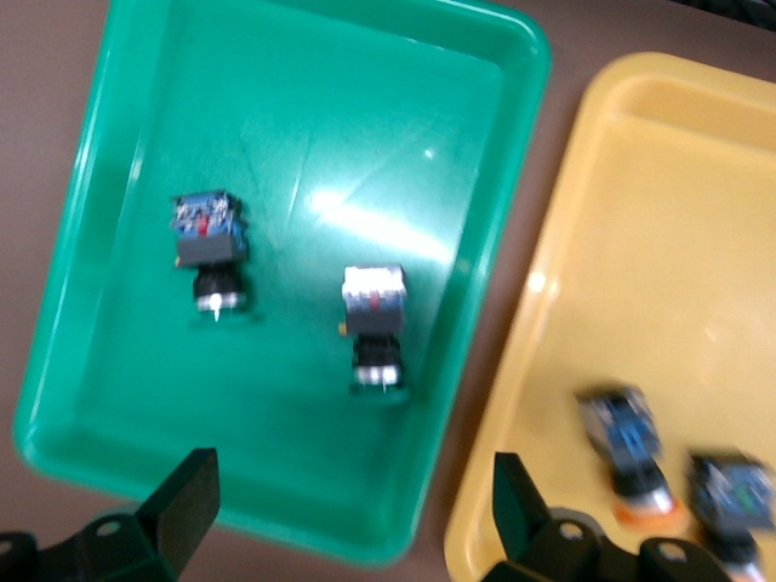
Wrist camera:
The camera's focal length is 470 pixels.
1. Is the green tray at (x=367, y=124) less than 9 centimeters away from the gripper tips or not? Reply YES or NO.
NO.
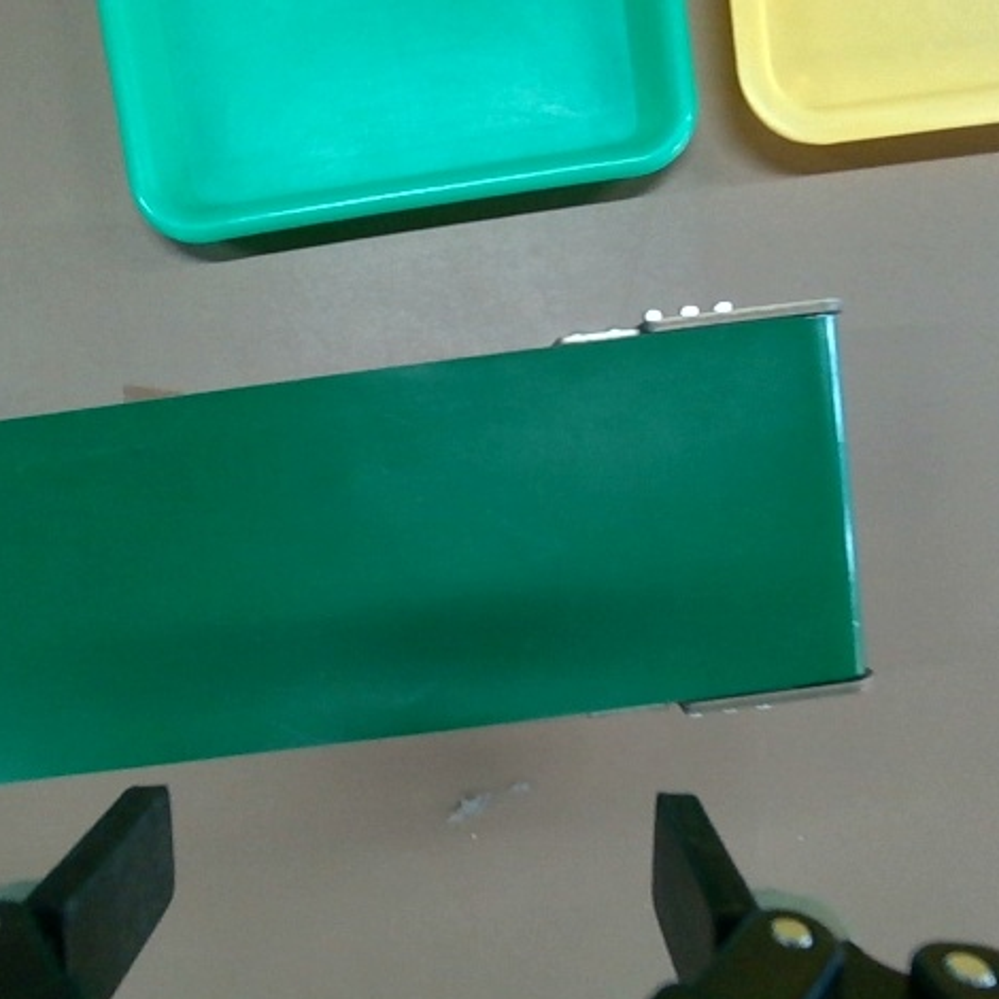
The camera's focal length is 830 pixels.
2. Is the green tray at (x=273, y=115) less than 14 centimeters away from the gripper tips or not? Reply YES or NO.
NO.
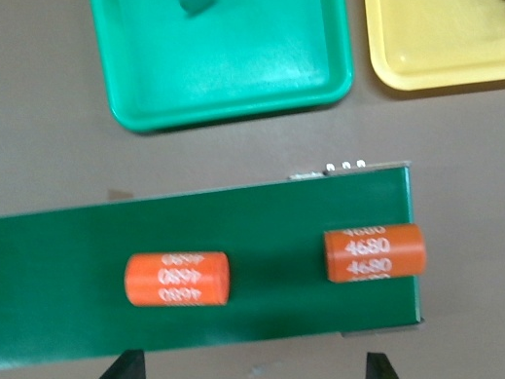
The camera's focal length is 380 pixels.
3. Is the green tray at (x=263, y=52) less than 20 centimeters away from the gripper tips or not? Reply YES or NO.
NO.
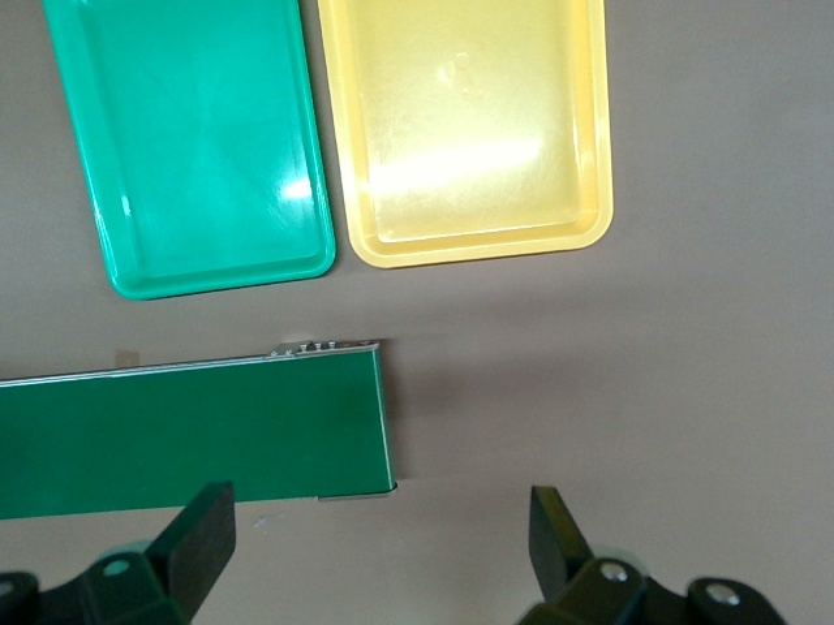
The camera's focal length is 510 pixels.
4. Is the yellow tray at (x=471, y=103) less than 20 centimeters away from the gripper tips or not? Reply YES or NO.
NO.
